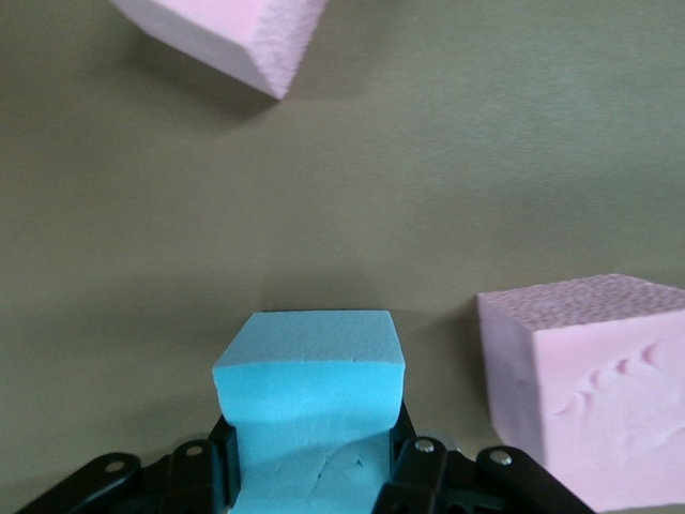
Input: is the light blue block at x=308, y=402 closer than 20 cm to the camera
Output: yep
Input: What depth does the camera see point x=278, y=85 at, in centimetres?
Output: Somewhere near 16.1 cm.
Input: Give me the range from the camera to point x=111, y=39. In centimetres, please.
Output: The depth is 17.4 cm.
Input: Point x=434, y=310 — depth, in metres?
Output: Point x=434, y=310 sits about 0.183 m away.
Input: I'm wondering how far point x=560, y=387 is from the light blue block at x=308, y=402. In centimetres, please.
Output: Estimated: 7.6 cm.
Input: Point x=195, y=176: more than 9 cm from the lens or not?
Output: yep
